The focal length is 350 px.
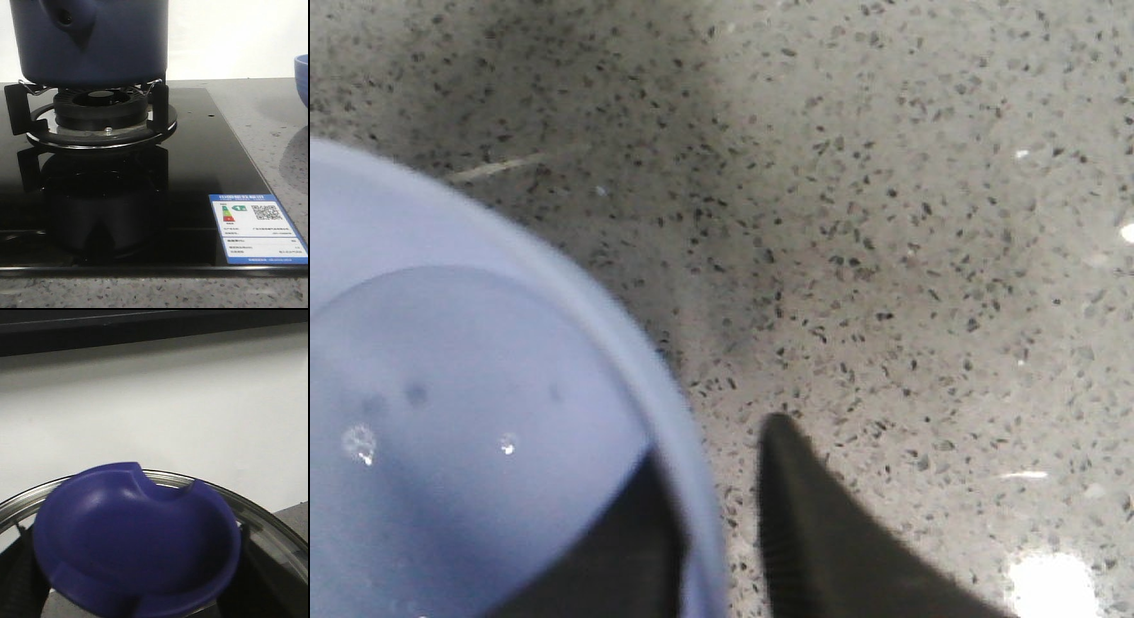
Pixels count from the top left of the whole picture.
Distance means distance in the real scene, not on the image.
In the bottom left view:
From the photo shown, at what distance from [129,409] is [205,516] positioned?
0.276m

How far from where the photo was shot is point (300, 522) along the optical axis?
21.71 inches

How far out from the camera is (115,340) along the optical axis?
267 millimetres

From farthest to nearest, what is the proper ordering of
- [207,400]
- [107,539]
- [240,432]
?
[240,432], [207,400], [107,539]

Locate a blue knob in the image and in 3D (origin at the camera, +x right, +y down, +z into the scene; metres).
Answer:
[136, 544], at (-0.006, 0.026, 0.113)

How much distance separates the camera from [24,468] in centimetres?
35.2

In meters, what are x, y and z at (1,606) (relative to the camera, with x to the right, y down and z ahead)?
(-0.038, 0.035, 0.088)

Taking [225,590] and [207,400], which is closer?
[225,590]

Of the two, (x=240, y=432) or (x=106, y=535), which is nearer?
(x=106, y=535)

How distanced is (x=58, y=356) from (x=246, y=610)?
278 millimetres

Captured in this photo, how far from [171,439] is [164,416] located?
0.034 m

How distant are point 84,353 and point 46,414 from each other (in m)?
0.070

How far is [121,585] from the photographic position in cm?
10.2

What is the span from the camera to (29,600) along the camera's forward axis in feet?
0.341

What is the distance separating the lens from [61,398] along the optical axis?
0.337 meters

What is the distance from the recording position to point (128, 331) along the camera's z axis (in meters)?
0.266

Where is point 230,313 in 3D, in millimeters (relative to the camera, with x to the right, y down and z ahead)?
(66, -131, 302)

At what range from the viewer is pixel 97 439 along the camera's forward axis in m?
0.378
